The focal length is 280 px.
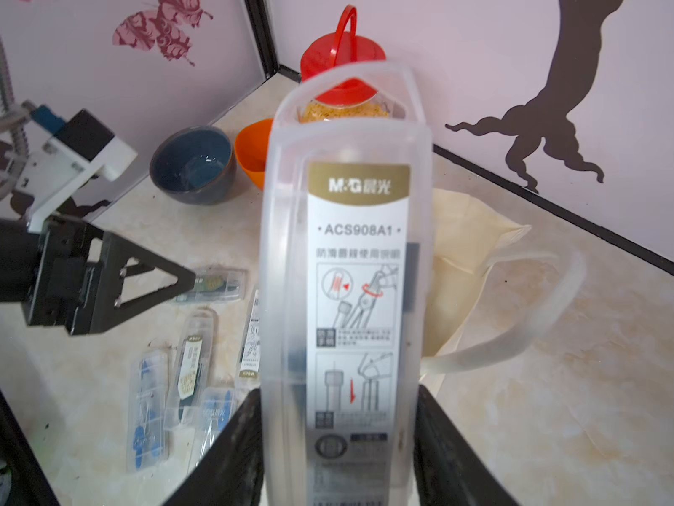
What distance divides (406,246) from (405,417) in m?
0.045

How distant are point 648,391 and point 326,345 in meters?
0.501

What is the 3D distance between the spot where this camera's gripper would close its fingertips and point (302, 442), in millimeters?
21

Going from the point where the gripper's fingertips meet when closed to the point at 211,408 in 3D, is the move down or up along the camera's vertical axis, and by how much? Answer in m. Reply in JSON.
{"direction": "down", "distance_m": 0.135}

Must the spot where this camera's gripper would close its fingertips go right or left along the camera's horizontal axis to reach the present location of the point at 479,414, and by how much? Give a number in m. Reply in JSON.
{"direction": "right", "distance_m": 0.176}

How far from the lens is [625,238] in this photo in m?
0.449

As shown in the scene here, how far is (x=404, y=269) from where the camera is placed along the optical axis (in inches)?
2.84

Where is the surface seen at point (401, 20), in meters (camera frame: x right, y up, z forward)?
(0.106, 0.357, 0.457)

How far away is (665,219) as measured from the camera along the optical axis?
0.405 meters

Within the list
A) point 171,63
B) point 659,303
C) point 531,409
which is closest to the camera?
point 531,409

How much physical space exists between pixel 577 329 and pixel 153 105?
80.7cm

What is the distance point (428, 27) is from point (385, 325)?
1.716 ft

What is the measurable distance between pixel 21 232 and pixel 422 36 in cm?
54.2

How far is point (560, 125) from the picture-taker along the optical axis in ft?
1.355

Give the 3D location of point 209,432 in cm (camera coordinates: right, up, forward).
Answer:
(-15.5, -20.3, 35.2)

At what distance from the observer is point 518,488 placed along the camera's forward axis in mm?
323

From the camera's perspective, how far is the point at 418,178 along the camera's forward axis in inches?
2.93

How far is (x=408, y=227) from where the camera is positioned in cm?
7.1

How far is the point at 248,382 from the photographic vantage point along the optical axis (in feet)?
1.227

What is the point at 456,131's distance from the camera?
1.716ft

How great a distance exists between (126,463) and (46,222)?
0.993 feet

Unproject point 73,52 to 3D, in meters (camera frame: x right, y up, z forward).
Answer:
(-0.411, 0.291, 0.439)

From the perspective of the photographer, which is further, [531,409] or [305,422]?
[531,409]

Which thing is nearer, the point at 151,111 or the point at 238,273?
the point at 238,273

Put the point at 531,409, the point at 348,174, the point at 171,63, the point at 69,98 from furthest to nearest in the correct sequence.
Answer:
1. the point at 171,63
2. the point at 69,98
3. the point at 531,409
4. the point at 348,174

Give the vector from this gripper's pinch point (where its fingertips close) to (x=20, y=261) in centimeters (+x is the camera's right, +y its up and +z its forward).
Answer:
(-22.0, 4.3, 10.2)
